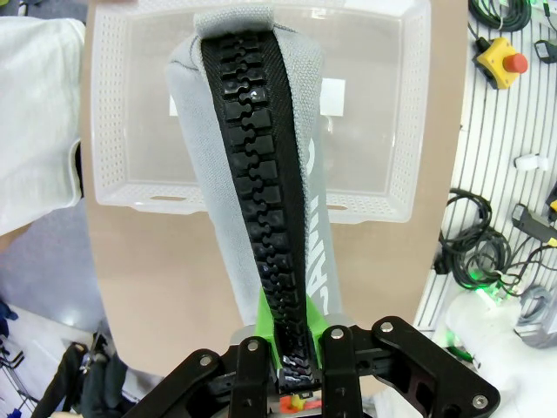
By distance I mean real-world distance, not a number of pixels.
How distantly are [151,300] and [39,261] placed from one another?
1.734 meters

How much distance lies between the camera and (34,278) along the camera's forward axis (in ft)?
5.528

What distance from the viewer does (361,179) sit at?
439 mm

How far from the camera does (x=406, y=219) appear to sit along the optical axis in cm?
37.7

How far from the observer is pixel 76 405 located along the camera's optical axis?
1458mm

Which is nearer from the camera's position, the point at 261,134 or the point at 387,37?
the point at 261,134

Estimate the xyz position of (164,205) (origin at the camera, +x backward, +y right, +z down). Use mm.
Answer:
(-392, -151, -10)

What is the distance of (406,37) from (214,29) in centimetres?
37.1

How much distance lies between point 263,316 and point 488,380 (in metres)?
0.583

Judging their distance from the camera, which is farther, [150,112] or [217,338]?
[217,338]

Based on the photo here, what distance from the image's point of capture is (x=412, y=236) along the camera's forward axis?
46.5cm

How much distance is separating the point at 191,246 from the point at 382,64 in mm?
396

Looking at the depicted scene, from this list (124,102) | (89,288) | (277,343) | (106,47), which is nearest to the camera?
(277,343)

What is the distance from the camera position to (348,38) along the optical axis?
37.5cm

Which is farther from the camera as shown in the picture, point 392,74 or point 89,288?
point 89,288

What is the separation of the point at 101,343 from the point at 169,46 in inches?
73.95

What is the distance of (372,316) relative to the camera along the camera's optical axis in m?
0.519

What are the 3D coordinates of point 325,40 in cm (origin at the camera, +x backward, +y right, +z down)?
(-37.8, 6.1, -23.2)

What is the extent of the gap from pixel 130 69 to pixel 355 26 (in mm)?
329

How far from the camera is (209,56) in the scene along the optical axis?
8.9 centimetres

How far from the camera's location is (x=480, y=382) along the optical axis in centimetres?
7.1

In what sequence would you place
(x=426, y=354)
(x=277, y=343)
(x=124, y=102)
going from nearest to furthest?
(x=426, y=354) → (x=277, y=343) → (x=124, y=102)

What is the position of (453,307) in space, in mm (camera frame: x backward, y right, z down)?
(-635, 402, 217)
